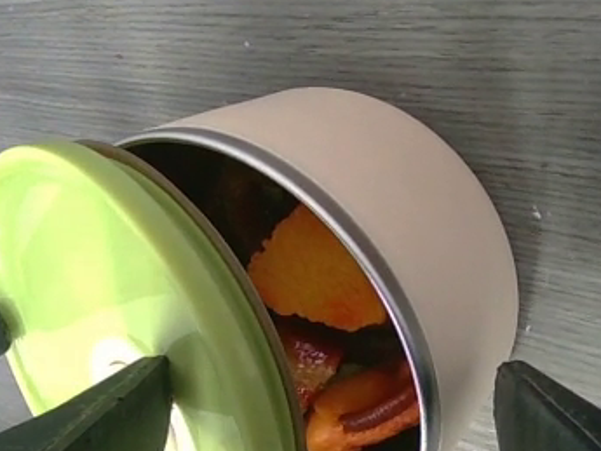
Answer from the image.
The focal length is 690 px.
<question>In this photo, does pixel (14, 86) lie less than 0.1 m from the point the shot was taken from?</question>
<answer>no</answer>
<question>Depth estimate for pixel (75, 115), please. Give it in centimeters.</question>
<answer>Roughly 27.1 cm from the viewpoint.</answer>
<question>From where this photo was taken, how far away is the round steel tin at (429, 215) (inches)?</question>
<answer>It's roughly 5.9 in from the lens.</answer>
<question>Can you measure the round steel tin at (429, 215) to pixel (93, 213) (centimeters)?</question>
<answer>It's about 7.0 cm.</answer>
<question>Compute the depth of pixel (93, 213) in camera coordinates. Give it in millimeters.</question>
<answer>141 mm or so.</answer>
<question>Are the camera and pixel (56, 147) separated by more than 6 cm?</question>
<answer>yes</answer>
